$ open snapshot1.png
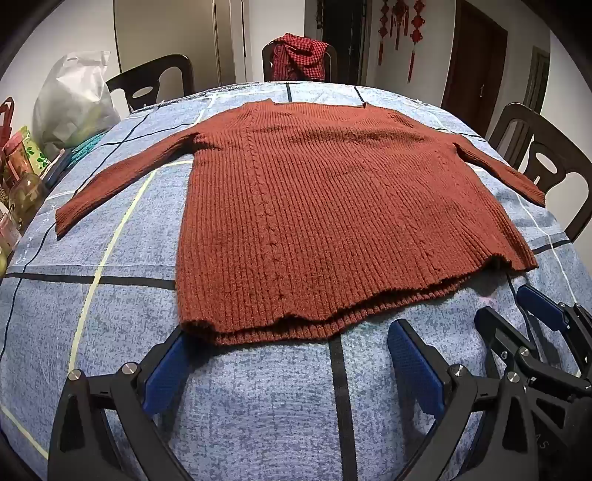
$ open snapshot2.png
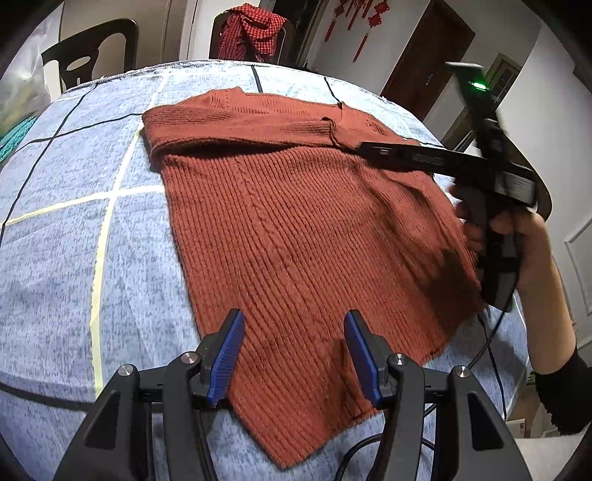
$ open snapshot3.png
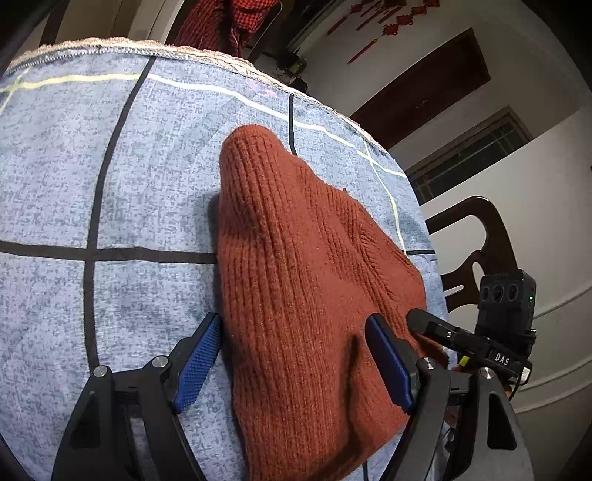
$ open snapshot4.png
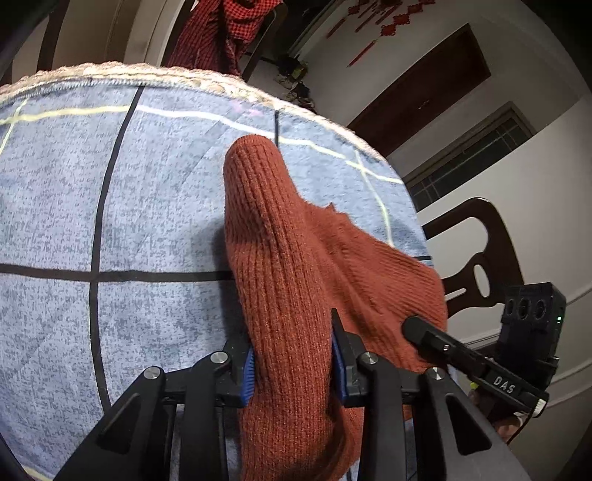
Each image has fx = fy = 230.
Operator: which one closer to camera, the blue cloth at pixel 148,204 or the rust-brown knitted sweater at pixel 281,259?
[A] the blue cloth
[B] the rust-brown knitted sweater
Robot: B
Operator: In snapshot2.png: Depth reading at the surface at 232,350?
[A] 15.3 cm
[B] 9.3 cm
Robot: B
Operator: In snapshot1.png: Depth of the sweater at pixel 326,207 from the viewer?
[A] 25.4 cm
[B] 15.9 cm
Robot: B
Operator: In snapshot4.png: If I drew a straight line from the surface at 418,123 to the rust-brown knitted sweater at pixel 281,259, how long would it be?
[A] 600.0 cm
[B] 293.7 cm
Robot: B
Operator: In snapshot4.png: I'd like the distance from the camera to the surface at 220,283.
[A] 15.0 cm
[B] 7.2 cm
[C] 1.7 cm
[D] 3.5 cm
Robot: A
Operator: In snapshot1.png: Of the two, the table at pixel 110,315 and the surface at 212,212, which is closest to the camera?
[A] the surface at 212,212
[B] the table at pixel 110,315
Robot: B
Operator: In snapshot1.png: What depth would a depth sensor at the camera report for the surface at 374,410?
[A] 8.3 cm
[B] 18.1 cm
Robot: A
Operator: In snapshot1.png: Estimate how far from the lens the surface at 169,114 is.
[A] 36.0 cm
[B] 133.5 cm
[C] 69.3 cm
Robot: A
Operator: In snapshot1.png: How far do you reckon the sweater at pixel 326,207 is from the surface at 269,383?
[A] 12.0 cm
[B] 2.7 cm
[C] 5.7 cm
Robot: A
